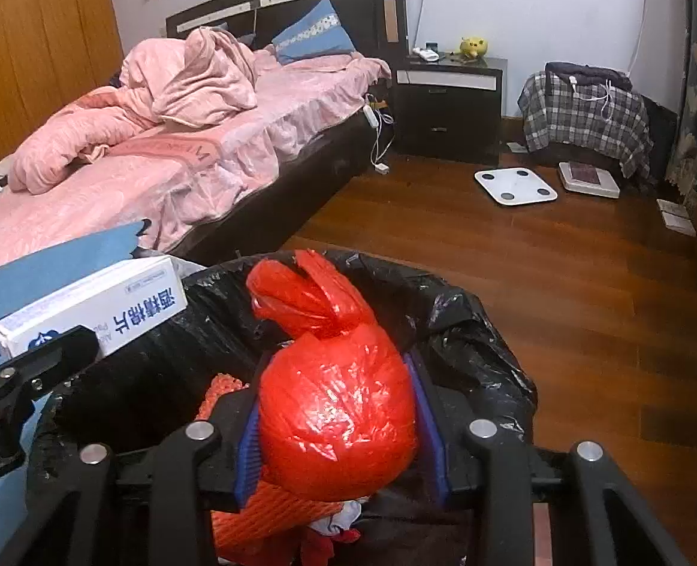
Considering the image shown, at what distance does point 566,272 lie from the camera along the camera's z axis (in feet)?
3.286

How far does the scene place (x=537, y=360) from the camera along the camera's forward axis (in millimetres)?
804

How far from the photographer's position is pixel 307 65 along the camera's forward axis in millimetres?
1528

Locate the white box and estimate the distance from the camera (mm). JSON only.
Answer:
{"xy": [100, 307], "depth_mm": 137}

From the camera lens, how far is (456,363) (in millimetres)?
205

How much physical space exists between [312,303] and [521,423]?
12.8 cm

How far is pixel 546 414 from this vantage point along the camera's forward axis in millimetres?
694

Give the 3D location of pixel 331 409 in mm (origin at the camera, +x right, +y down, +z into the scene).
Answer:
(-4, 30, 84)

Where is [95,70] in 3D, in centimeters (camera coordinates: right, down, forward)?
(-235.4, -195.1, 239.6)

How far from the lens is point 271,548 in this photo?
0.780ft

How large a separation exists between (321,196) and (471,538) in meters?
1.401

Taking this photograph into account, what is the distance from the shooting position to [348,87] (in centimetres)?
140.1

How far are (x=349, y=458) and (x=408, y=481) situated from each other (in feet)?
0.661

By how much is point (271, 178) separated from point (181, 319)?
0.837m

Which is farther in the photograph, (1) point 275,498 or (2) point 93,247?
(2) point 93,247

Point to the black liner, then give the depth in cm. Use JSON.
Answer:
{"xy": [472, 331], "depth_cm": 21.3}

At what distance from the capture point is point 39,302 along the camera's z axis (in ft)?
0.455

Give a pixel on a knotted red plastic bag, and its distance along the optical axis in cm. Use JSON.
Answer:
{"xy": [337, 397], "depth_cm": 8.7}

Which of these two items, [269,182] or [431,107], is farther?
[431,107]

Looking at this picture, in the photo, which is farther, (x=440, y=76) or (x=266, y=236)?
(x=440, y=76)
